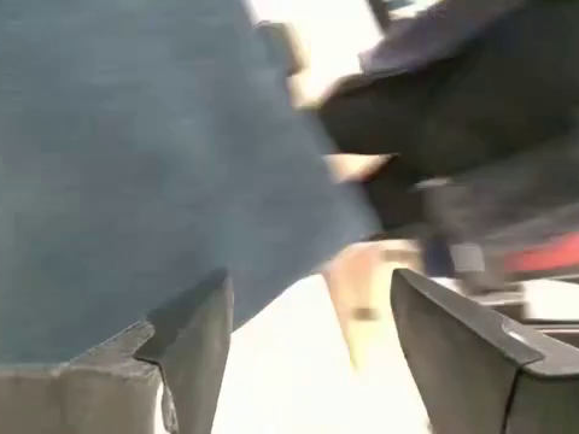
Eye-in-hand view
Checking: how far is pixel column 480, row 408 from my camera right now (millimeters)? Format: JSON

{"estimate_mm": 68}

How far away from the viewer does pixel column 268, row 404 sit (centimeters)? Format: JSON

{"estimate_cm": 32.4}

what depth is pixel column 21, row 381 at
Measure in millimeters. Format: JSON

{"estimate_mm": 34}

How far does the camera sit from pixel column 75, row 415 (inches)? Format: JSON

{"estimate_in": 1.5}

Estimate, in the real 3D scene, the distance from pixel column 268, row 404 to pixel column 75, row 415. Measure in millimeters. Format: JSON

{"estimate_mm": 318}

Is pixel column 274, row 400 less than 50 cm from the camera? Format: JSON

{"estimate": true}

